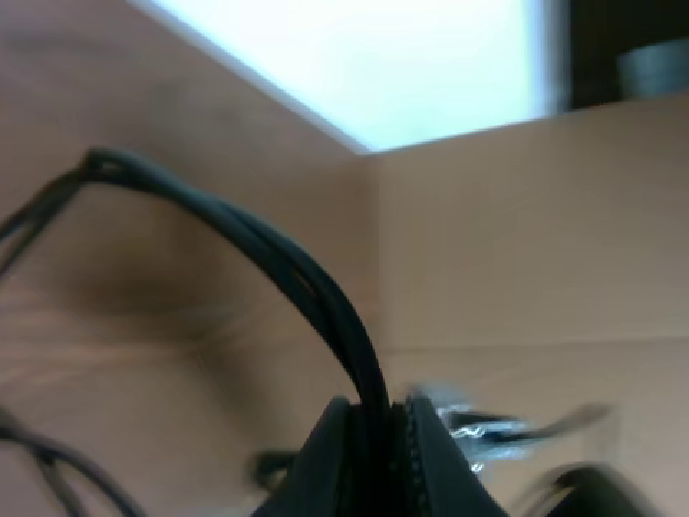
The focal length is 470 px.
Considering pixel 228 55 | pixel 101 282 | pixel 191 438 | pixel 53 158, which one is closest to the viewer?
pixel 53 158

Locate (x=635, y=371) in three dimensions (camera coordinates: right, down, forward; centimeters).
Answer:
(49.1, 19.1, 74.6)

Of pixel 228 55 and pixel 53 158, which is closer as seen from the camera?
pixel 53 158

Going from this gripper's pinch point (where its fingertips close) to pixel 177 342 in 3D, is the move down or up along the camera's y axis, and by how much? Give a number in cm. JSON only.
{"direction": "down", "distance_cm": 4.8}

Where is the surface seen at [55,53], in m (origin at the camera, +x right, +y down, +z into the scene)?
(-0.228, -0.162, 0.386)

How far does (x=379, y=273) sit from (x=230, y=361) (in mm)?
484

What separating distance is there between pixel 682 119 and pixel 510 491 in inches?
28.17

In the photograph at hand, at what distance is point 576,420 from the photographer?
78.3 cm

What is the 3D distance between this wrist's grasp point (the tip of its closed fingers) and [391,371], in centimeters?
87.4

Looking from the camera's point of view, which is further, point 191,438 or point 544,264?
point 544,264

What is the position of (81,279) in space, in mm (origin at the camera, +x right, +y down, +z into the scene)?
(-208, 16, 385)

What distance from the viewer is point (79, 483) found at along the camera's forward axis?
14.40 inches

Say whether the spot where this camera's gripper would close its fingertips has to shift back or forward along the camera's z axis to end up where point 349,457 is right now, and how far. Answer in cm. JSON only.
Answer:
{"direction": "back", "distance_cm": 1.9}

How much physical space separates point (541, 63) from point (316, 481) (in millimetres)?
726

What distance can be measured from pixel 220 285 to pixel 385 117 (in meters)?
0.45

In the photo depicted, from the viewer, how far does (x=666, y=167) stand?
0.74 m

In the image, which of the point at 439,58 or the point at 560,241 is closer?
the point at 439,58

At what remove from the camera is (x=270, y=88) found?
664 mm

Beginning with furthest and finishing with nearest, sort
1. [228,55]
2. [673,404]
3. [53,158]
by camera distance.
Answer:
[673,404]
[228,55]
[53,158]

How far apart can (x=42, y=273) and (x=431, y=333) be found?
689 millimetres

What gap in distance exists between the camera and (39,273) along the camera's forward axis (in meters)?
0.36

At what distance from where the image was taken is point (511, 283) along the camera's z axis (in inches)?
33.22

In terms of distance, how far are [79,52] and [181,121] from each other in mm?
114

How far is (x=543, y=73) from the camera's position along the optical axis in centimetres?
68.1

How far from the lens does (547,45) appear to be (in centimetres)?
59.8

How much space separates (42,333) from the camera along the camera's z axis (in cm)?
35.4

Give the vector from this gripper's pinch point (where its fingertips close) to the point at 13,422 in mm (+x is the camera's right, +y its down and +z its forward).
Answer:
(-229, 77, 236)
